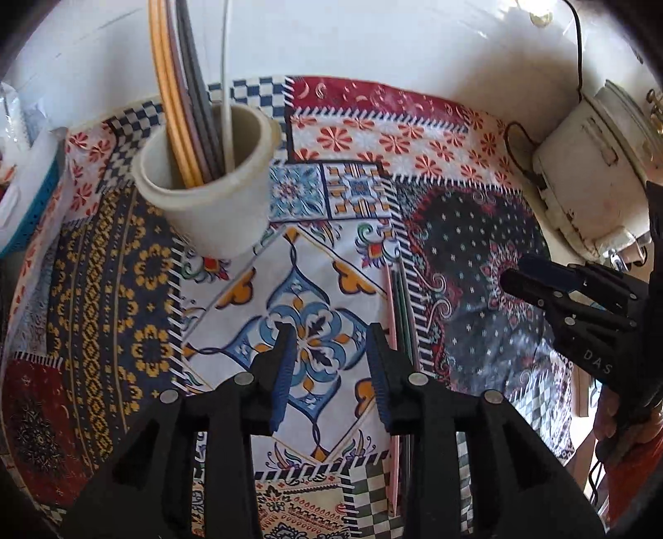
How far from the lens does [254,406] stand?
0.226 feet

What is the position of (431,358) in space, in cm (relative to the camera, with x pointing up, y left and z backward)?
(-7.9, -8.6, -19.8)

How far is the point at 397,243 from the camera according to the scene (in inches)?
8.96

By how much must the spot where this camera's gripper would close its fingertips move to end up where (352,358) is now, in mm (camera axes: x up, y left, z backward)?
(-36, -16, -58)

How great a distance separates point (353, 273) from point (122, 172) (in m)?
0.286

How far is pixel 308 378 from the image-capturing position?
17.7 centimetres

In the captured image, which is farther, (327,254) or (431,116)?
(431,116)

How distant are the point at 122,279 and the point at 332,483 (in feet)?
0.818

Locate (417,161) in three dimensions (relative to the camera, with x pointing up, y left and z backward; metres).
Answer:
(0.125, -0.100, -0.272)

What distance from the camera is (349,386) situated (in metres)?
0.180

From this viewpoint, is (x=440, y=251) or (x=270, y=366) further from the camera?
(x=440, y=251)

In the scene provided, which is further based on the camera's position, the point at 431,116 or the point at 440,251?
the point at 431,116

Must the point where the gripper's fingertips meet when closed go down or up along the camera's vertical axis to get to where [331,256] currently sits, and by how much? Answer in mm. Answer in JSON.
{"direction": "up", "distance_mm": 44}

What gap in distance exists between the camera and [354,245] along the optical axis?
222 mm

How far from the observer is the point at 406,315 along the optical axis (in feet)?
0.673

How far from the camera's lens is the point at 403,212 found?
245 mm

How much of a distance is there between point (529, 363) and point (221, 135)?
0.371 metres

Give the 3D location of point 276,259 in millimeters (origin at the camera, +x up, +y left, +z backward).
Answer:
(7, 45, -205)

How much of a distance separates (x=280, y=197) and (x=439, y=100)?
265mm

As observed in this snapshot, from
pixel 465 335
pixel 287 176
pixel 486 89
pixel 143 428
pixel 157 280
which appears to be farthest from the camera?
pixel 486 89

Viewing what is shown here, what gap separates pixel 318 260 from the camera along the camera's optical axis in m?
0.211

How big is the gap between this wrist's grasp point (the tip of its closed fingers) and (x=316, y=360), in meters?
0.064

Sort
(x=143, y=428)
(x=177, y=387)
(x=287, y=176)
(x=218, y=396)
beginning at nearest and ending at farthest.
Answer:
(x=143, y=428), (x=218, y=396), (x=177, y=387), (x=287, y=176)

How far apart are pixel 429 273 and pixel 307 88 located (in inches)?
9.65

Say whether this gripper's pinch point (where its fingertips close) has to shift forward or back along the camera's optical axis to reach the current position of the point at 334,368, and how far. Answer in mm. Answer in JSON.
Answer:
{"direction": "forward", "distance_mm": 53}

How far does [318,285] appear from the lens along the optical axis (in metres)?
0.204

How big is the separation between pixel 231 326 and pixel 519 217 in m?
0.375
